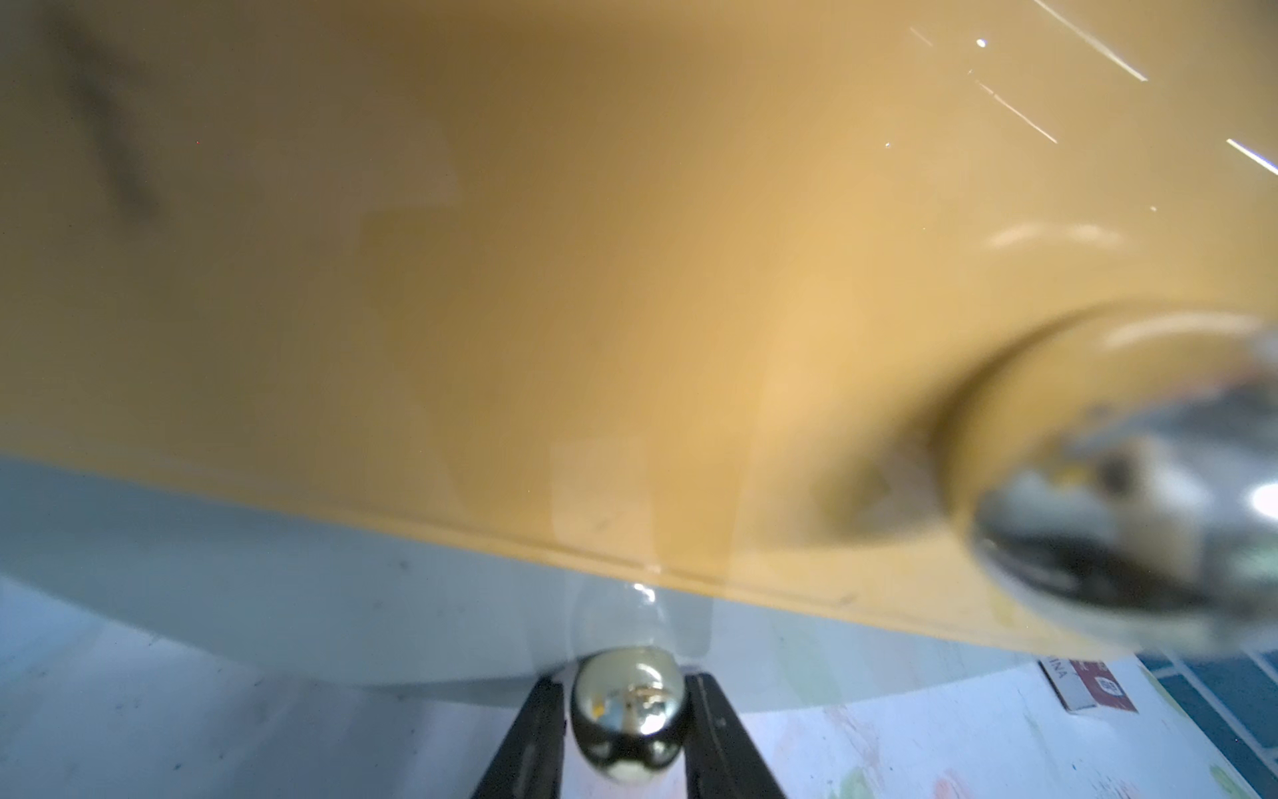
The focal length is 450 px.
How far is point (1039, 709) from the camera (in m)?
0.250
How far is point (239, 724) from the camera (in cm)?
10.0
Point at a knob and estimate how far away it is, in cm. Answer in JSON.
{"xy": [628, 711], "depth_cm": 7.9}
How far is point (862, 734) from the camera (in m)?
0.178
